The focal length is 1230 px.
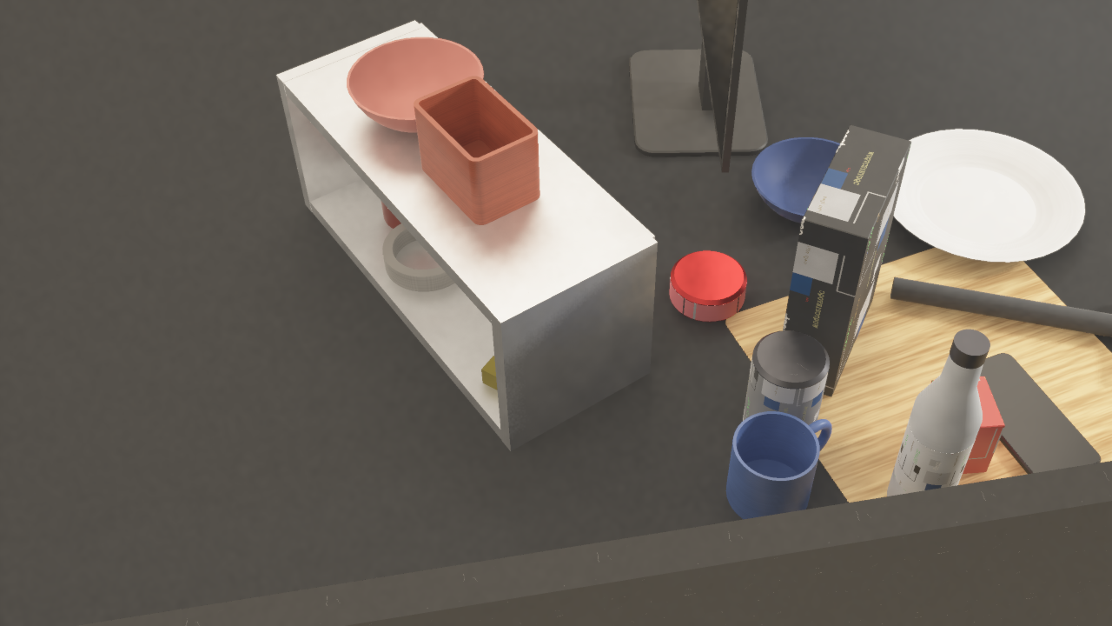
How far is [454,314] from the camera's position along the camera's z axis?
4.475 feet

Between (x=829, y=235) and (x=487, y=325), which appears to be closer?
(x=829, y=235)

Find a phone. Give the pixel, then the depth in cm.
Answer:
[1034,421], 125.8 cm

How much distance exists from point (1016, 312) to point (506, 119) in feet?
1.97

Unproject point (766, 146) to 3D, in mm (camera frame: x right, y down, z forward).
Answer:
(269, -212, 1572)

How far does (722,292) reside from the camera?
53.25 inches

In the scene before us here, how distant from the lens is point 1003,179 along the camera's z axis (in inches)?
59.71

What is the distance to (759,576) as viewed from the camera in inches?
21.01

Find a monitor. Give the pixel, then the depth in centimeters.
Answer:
(685, 96), 163.2 centimeters

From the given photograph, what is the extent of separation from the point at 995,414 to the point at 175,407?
83.2 centimetres

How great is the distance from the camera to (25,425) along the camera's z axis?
129.1 centimetres

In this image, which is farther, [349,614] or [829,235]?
[829,235]

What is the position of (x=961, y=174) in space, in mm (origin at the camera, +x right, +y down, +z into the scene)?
(502, -171, 1525)

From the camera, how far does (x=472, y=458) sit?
1251 millimetres

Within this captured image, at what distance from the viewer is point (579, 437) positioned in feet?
4.16

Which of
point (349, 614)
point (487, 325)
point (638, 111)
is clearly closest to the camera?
point (349, 614)

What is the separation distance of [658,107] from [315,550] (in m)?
0.76

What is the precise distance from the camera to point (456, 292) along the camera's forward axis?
1387mm

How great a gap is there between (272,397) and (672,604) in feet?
2.79
